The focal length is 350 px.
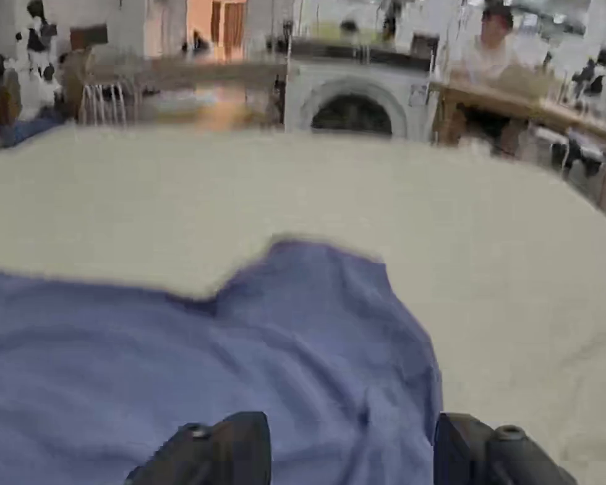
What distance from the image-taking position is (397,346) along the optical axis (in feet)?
1.002

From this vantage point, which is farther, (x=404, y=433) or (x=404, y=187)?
(x=404, y=187)

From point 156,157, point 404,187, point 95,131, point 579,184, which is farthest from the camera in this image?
point 579,184

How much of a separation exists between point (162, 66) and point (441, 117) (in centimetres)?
128.2

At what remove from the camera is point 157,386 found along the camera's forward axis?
0.873 ft

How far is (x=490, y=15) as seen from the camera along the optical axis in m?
1.607

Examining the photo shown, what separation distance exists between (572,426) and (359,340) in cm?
21.8

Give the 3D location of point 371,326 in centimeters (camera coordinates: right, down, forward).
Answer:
(6.3, 7.9, 31.9)

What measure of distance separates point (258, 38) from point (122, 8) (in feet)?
8.155

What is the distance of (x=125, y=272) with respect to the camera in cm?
39.5

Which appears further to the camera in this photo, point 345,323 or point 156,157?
point 156,157

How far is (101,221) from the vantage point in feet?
1.650

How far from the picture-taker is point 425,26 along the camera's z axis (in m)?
6.440

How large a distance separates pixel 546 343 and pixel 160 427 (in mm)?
388

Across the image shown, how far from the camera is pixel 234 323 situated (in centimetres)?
33.0

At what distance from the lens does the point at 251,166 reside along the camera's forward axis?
2.401 feet

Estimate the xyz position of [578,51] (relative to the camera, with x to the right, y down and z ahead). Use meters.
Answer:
(4.840, -3.639, 4.440)

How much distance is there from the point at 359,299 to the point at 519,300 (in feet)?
0.699

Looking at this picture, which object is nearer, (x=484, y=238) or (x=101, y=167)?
(x=484, y=238)

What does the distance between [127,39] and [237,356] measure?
6552mm

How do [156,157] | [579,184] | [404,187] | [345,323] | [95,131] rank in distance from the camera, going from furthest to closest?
[579,184] → [95,131] → [156,157] → [404,187] → [345,323]

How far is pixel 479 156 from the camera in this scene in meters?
0.956

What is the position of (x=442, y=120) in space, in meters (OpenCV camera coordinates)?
(0.598, -0.545, 1.407)
